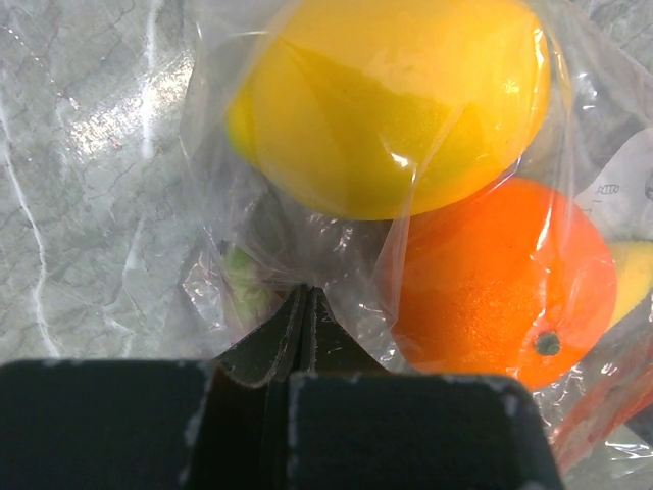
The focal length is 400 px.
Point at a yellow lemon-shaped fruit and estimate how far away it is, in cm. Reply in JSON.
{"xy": [382, 109], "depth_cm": 10.0}
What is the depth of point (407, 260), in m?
0.126
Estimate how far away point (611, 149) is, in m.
0.156
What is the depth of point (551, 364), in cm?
12.8
